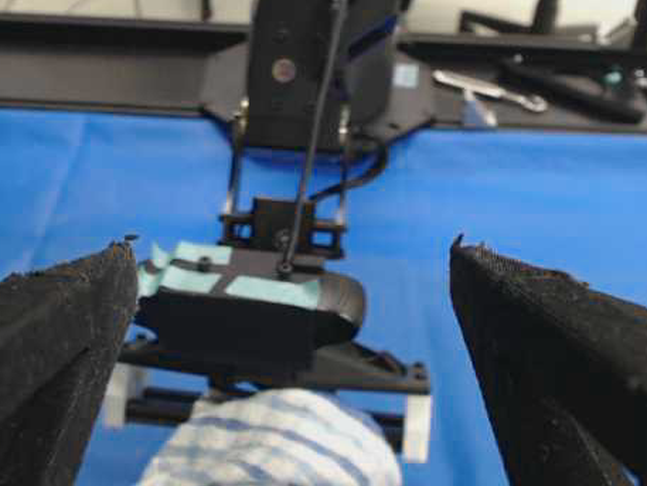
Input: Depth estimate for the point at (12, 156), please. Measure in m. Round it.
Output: 0.72 m
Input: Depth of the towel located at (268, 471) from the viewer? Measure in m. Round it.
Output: 0.32 m
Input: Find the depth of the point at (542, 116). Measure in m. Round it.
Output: 0.84 m
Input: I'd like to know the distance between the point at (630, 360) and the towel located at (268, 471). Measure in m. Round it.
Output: 0.24 m
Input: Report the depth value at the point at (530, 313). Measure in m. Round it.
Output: 0.13 m
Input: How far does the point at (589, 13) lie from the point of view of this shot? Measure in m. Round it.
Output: 2.60 m
